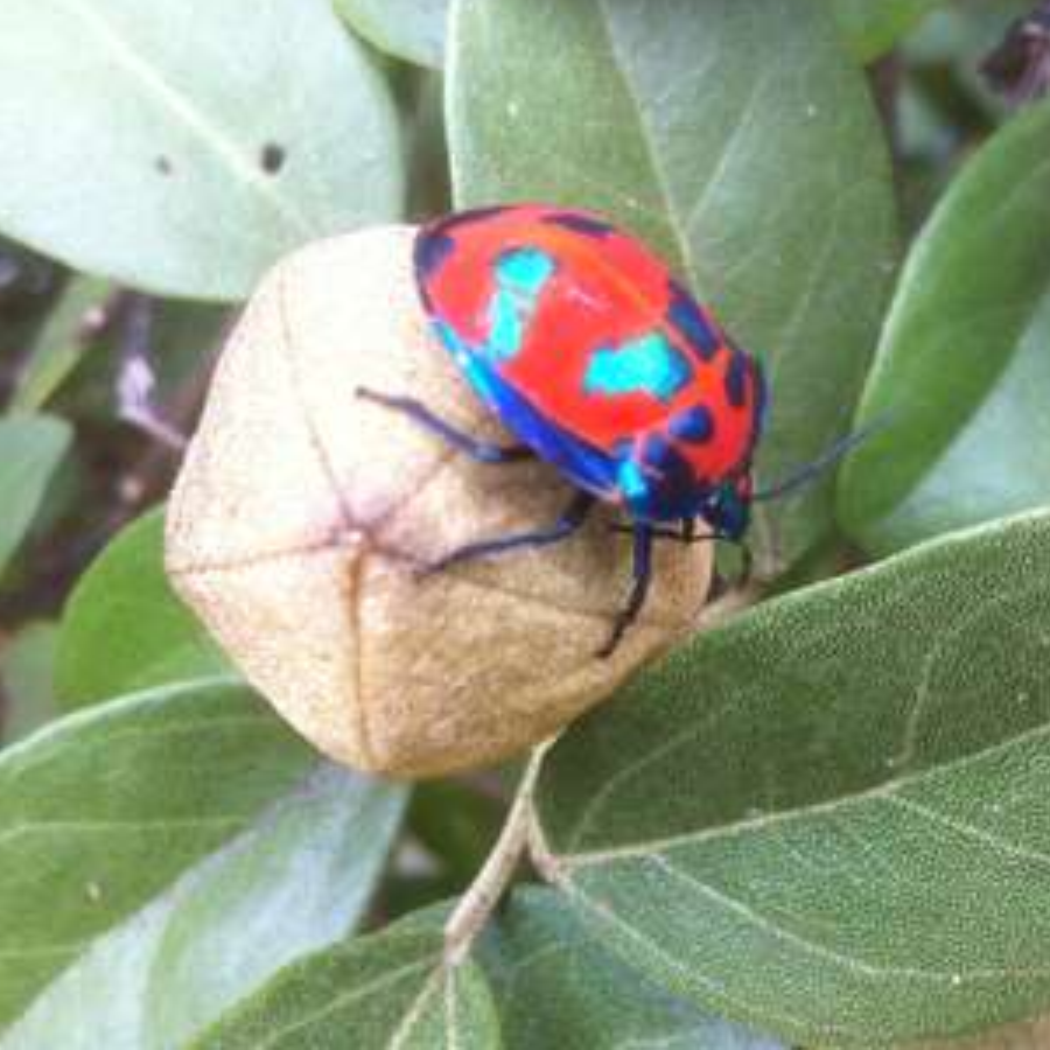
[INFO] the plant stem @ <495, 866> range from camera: 13.8 cm
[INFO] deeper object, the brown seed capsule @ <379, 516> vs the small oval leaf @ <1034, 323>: the small oval leaf
